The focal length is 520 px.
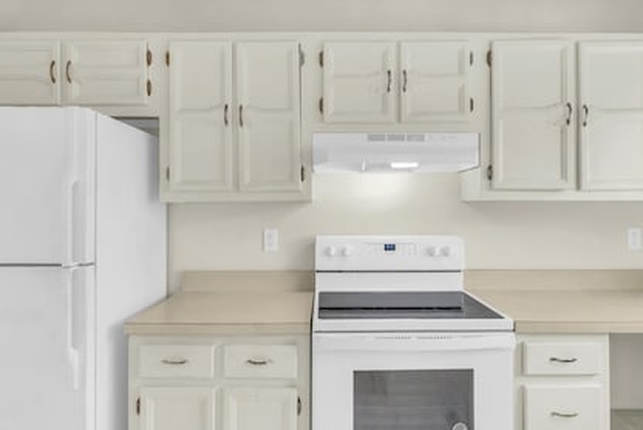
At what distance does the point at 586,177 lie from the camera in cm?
239

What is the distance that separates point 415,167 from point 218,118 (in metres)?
0.93

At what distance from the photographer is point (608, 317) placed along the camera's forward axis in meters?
2.05

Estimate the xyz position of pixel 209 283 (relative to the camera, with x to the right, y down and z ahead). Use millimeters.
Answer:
(-582, 357, 2739)

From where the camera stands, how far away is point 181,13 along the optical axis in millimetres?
2710

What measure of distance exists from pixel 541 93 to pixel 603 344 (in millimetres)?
1134

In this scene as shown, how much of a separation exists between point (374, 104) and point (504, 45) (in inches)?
26.3

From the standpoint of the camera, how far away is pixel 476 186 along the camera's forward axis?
2445mm

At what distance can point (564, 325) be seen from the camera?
2025 millimetres

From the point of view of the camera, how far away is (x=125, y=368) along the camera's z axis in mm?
2146

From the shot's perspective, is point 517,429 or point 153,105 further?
point 153,105

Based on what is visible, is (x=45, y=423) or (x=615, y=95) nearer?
(x=45, y=423)

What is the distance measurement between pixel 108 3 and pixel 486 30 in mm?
1969

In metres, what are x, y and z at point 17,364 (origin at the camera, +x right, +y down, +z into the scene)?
(-1.02, 0.50, 1.80)

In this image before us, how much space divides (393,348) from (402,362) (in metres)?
0.08

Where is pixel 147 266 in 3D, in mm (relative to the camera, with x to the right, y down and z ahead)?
(-796, 236, 2417)

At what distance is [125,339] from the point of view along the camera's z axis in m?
2.13

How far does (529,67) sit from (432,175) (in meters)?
0.70

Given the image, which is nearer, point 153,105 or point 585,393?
point 585,393

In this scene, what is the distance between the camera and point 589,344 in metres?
2.03

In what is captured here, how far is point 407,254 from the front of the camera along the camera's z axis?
2.62 meters
